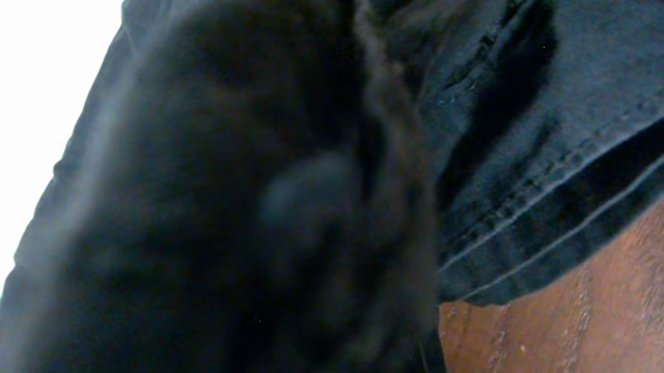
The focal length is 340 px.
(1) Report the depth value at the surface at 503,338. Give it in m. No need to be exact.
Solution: 0.11
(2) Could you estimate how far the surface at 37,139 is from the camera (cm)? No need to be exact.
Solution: 22
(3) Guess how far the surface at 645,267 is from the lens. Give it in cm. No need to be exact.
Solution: 10
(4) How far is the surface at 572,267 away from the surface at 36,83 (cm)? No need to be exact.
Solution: 30
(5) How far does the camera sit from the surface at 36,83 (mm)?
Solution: 212
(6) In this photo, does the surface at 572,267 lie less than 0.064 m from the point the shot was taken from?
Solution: No.
